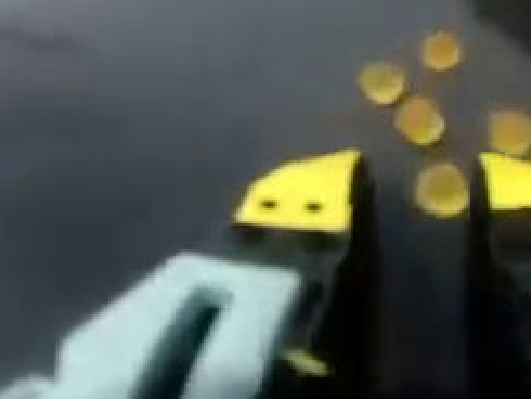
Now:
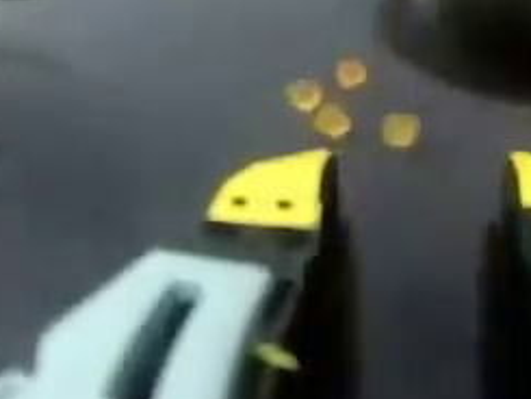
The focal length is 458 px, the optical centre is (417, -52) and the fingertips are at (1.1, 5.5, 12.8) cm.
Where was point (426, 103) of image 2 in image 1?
out of view
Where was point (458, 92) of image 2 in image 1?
out of view
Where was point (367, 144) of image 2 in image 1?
[462, 149]
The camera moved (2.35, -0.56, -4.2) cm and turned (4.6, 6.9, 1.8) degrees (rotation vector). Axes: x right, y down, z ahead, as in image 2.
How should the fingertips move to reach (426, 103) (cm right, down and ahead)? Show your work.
Same point in image 1: out of view, so can't triangulate
Depth by eye: about 21.3 cm
Right of the camera: about 0.4 cm
Down from the camera: about 7.5 cm
From the fingertips = (right, down, depth) - fingertips = (0.4, 7.5, 21.3) - (1.1, 5.5, 12.8) = (-0.7, 2.0, 8.5) cm
Between the fingers? no
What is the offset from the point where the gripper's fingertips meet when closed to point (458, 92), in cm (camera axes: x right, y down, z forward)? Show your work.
Same point in image 1: out of view, so can't triangulate
Depth by eye: about 22.4 cm
Right of the camera: about 2.1 cm
Down from the camera: about 7.3 cm
From the fingertips = (right, down, depth) - fingertips = (2.1, 7.3, 22.4) - (1.1, 5.5, 12.8) = (1.0, 1.8, 9.6) cm
Between the fingers? no
